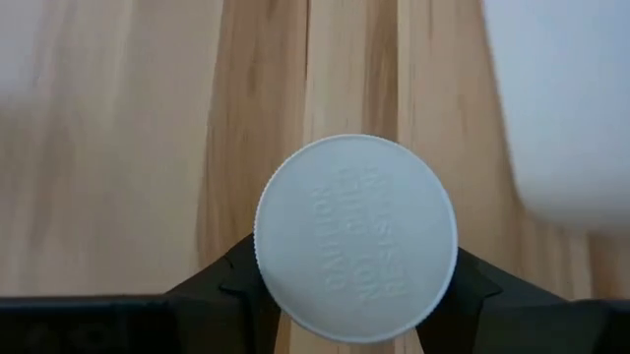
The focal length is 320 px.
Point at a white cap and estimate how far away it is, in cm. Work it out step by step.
Location: (355, 229)
Edges: (254, 238), (456, 238)
Apparent size = 456 - 254 = 202 px
Actual size ≈ 4.7 cm
Depth = focal length * actual size / apparent size = 320 * 4.7 / 202 = 7.4 cm
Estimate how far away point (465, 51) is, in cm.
16.6
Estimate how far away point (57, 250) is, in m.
0.139
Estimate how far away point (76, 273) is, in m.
0.137
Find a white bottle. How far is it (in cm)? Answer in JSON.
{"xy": [558, 39], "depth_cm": 16.8}
